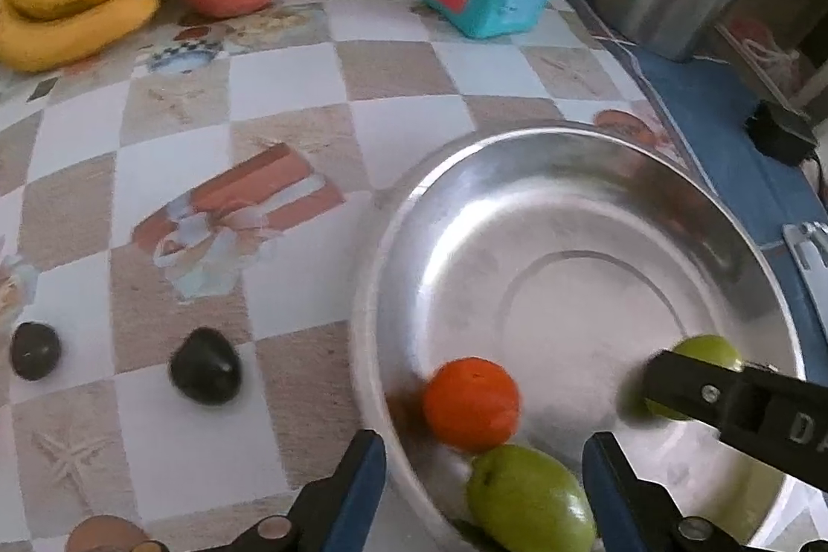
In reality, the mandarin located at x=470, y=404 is 3.6 centimeters wide.
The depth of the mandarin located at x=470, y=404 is 15.7 centimeters.
